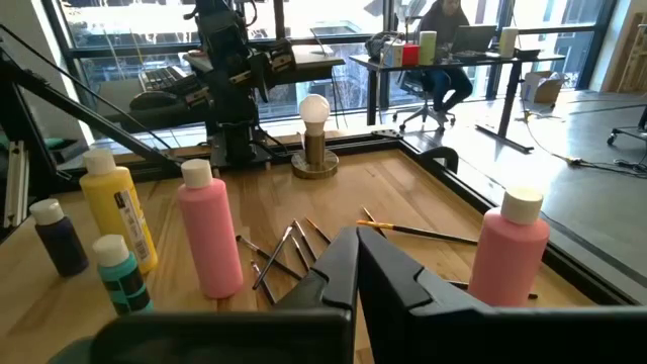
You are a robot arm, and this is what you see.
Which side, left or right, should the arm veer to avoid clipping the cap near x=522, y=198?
left
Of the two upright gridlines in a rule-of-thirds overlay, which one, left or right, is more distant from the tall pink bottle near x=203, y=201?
right
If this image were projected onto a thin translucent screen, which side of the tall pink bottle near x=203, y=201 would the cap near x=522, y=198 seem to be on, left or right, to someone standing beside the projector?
right
